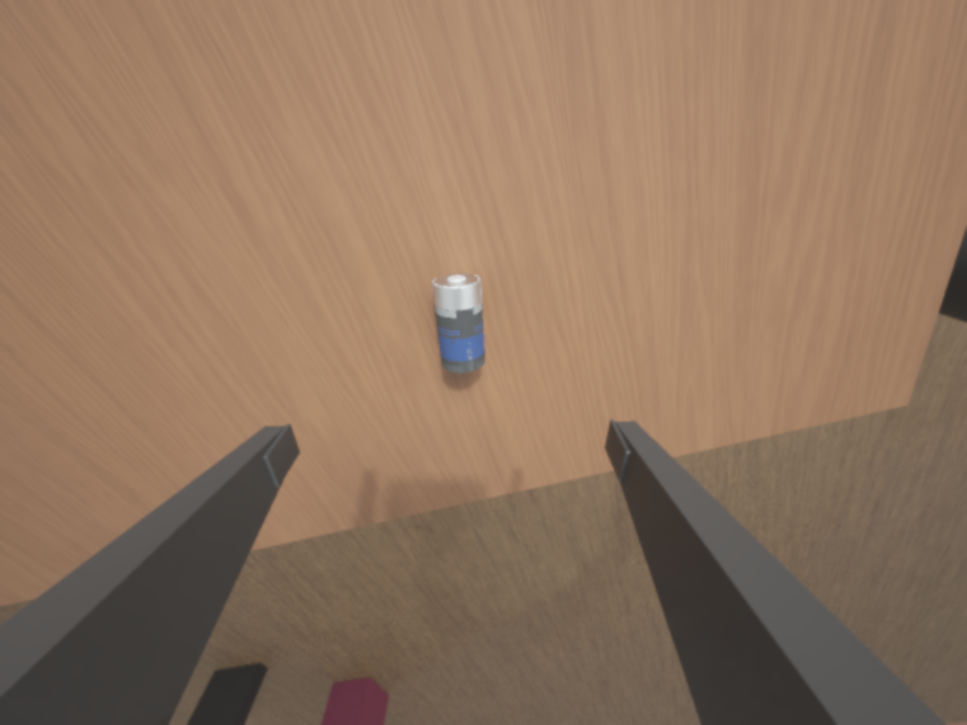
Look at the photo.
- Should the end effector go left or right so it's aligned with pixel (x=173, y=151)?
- left
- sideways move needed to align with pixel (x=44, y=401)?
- 285mm left
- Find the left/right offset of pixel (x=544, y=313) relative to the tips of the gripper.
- 47mm right
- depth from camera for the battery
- 189mm
